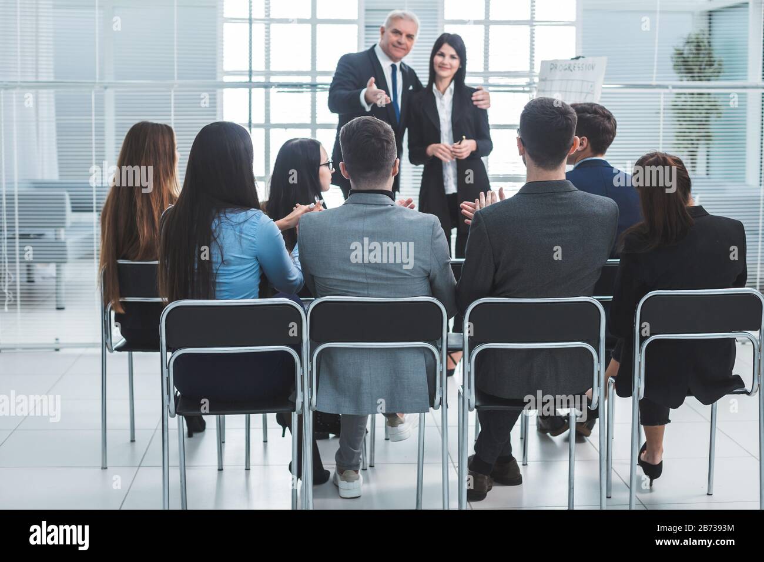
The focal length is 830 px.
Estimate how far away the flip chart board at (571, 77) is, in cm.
441.4
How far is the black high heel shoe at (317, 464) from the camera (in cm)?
298.0
